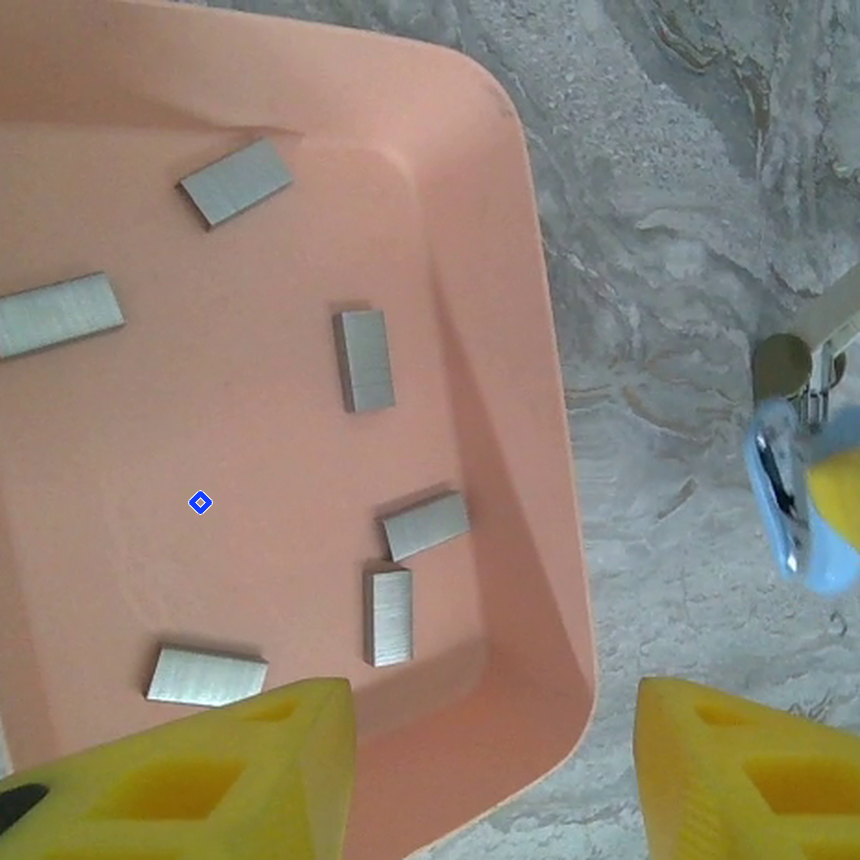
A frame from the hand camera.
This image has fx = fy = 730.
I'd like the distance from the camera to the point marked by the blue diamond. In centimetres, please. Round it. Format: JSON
{"value_cm": 18}
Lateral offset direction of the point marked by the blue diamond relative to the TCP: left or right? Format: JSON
{"value": "left"}
